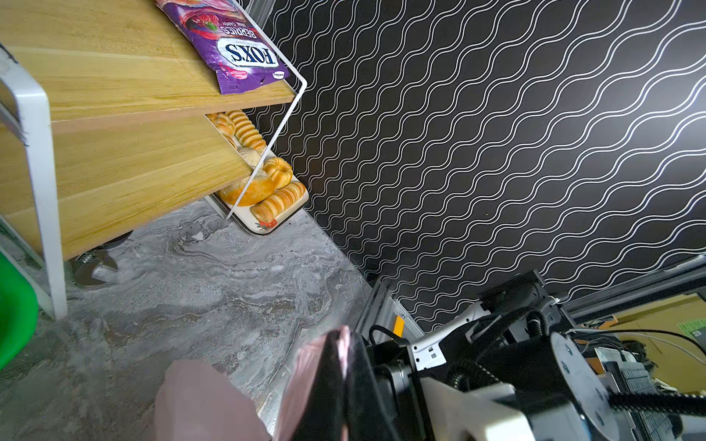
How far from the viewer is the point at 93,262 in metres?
0.374

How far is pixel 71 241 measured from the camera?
0.841 ft

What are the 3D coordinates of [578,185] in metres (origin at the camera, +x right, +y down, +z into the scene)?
(0.461, -0.037, 0.489)

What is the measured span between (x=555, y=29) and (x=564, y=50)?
38 millimetres

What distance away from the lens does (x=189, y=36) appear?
0.260 metres

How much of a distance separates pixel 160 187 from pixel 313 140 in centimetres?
43.2

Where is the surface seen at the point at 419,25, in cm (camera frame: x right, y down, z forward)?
(15.0, -34.7, 50.7)

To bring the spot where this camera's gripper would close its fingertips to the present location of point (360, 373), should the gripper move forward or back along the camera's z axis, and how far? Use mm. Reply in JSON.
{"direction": "back", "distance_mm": 23}

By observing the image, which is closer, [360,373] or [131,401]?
[360,373]

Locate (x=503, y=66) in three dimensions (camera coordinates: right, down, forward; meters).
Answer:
(0.300, -0.249, 0.470)

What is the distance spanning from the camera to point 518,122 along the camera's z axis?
49.1 centimetres

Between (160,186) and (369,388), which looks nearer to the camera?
(369,388)

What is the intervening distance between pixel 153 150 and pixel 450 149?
562 millimetres

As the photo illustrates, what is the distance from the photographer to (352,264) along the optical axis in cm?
75.7

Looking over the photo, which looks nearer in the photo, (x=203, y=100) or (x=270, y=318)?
(x=203, y=100)

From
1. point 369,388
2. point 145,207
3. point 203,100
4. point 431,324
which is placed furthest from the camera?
point 431,324

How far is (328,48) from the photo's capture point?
0.606 m

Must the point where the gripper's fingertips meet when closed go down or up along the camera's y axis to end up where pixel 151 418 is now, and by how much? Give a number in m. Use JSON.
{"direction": "down", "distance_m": 0.219}

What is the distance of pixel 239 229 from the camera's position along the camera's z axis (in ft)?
1.895

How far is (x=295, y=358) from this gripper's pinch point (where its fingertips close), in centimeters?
47.8

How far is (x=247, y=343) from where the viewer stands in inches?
18.01

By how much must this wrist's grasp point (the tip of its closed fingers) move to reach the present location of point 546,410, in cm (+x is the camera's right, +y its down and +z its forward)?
(7.8, 2.3, 0.1)

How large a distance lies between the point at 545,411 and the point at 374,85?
599mm

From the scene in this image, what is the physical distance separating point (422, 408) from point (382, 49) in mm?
599

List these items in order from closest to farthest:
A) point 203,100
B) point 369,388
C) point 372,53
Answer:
1. point 369,388
2. point 203,100
3. point 372,53

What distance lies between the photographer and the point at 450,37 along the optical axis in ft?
1.609

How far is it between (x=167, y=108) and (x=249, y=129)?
0.547 metres
